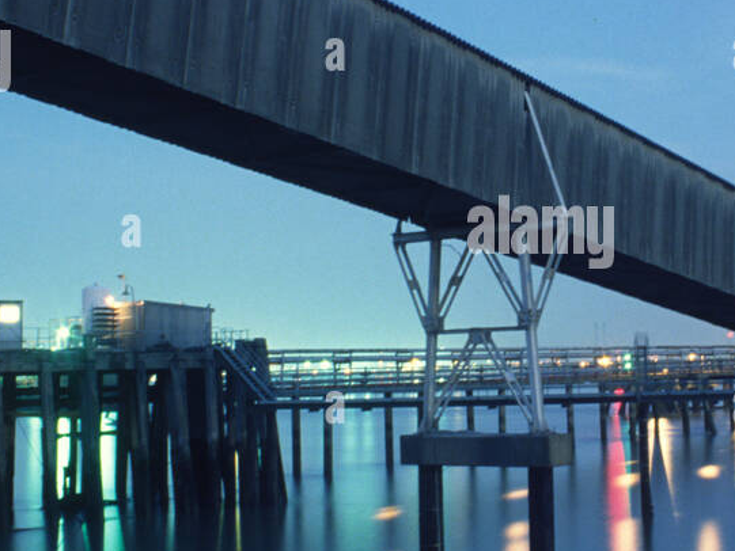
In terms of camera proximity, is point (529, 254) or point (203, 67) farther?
point (529, 254)

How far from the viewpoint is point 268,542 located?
133 ft

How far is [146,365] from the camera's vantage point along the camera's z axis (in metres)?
47.9

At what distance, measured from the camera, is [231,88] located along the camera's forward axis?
50.2ft

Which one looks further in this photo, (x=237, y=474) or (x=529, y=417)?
(x=237, y=474)

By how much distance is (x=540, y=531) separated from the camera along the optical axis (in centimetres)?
1782

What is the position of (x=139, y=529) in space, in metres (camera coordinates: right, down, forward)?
(-7.71, 8.75, 43.35)

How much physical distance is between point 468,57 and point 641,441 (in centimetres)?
2914

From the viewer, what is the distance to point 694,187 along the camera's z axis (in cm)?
2303

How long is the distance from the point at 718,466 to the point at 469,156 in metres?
51.5

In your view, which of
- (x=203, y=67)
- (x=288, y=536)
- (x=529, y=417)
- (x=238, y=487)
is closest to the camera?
(x=203, y=67)

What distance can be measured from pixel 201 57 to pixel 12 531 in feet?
102

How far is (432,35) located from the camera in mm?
18421

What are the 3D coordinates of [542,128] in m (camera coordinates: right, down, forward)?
(2.89, -2.43, 20.01)

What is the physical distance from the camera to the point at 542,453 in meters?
17.4

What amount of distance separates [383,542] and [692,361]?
1846cm

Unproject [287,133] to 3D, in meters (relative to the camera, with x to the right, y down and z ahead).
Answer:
(-1.00, -1.83, 16.15)

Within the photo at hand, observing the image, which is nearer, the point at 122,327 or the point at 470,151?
the point at 470,151

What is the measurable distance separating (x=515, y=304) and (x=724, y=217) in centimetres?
708

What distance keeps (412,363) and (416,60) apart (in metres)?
40.6

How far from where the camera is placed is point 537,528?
17.9 m

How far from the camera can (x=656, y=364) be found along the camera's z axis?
51269mm

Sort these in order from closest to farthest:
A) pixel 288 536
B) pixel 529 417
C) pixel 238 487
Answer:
pixel 529 417
pixel 288 536
pixel 238 487
